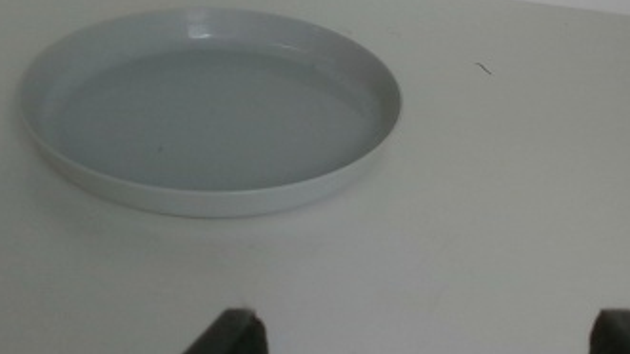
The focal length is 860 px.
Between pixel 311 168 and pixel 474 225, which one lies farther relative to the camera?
pixel 311 168

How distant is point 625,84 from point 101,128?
31.0 cm

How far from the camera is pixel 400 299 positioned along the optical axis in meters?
0.345

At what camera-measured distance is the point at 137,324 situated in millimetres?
325

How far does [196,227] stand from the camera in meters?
0.375

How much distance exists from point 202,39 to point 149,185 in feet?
0.540

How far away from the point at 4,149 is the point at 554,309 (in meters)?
0.258

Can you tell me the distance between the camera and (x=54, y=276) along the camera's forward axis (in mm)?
344

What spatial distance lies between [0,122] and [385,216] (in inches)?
7.59

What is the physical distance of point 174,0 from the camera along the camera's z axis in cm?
56.6

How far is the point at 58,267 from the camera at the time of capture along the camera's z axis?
0.349 m

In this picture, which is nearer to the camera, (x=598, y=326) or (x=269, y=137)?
(x=598, y=326)

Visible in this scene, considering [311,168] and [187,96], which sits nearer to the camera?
[311,168]

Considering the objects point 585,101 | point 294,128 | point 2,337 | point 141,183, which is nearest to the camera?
point 2,337

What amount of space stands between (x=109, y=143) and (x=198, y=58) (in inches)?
3.80

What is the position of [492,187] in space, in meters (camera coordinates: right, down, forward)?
(0.086, 0.005, 0.414)

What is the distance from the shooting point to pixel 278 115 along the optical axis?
454 millimetres

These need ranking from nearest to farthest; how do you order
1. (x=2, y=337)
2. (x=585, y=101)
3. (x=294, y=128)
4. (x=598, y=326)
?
1. (x=598, y=326)
2. (x=2, y=337)
3. (x=294, y=128)
4. (x=585, y=101)

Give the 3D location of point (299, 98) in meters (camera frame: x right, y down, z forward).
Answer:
(-0.008, -0.043, 0.470)

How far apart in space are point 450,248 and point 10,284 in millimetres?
176

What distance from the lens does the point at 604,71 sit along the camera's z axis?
20.91 inches

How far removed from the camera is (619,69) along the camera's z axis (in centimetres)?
53.5

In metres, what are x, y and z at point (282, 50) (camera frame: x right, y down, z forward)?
(-0.019, -0.075, 0.508)
